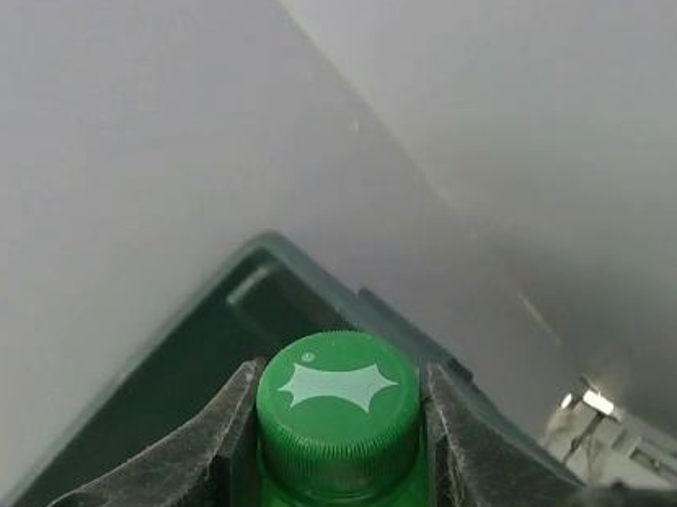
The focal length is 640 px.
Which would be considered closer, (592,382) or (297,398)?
(297,398)

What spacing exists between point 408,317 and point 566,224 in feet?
0.493

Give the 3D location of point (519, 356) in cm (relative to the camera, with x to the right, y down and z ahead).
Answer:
(14.8, 8.4, 50.9)

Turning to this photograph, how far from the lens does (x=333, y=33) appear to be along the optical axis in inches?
13.75

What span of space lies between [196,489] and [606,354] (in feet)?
1.415

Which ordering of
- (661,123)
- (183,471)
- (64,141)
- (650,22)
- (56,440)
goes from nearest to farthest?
(183,471) → (650,22) → (661,123) → (64,141) → (56,440)

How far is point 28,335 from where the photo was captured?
0.345 m

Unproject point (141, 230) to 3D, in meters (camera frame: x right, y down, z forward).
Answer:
(-0.108, -0.012, 0.359)

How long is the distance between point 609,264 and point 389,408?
0.837 feet

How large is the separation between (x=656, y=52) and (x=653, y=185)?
69 millimetres

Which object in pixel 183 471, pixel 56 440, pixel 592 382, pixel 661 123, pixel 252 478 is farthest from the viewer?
pixel 592 382

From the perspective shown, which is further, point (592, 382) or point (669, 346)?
point (592, 382)

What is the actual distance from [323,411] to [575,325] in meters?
0.379

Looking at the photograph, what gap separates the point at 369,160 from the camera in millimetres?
411

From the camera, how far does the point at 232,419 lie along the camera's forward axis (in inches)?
4.29

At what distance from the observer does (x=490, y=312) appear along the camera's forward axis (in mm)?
485

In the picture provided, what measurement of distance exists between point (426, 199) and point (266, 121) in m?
0.122

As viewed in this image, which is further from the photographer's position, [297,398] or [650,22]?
[650,22]

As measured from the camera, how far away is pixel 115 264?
1.172ft

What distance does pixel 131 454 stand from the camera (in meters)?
0.366

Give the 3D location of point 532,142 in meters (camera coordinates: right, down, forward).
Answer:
(0.089, -0.051, 0.291)

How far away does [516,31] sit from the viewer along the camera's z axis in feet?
0.792

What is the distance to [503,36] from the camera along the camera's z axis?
0.817 feet
